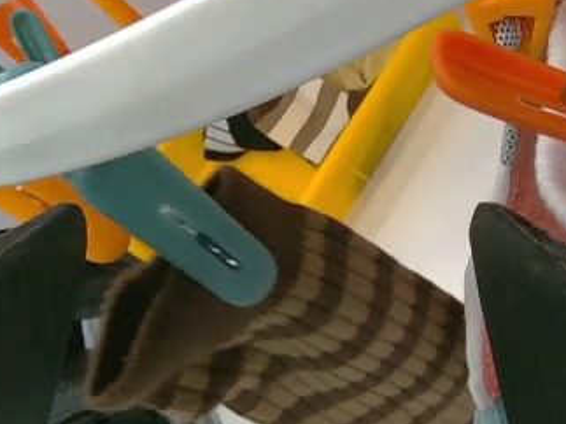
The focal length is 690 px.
> How far apart are the jaw tips and the teal clip at column 223, row 256 (cm)?
The teal clip at column 223, row 256 is 1.7 cm away.
